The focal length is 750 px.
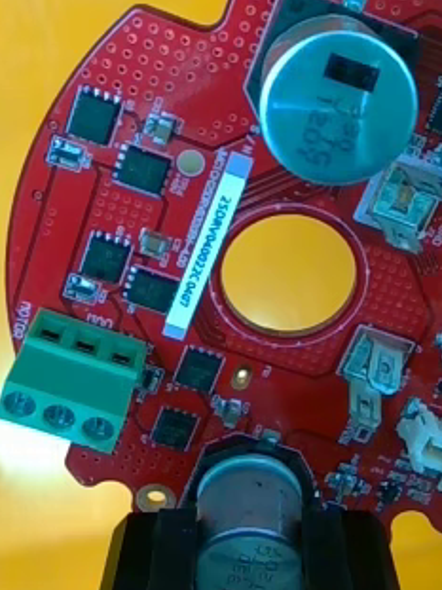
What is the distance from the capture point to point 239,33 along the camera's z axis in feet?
0.307

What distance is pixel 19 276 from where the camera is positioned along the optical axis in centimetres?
11.0

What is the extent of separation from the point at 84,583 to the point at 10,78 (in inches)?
7.36

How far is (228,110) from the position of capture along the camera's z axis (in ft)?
0.323

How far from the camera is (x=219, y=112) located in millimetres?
99

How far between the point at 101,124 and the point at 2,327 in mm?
147

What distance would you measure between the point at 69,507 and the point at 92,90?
0.203 meters

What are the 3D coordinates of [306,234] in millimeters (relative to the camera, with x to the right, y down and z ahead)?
(25, -18, 218)

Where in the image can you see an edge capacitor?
(247, 568)

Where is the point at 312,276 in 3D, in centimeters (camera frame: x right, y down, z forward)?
(2.7, -0.6, 22.5)

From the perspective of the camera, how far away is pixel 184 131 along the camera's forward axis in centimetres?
10.0

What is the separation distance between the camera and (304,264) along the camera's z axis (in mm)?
223

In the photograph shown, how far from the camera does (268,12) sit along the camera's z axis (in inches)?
3.63

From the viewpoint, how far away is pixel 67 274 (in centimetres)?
10.9
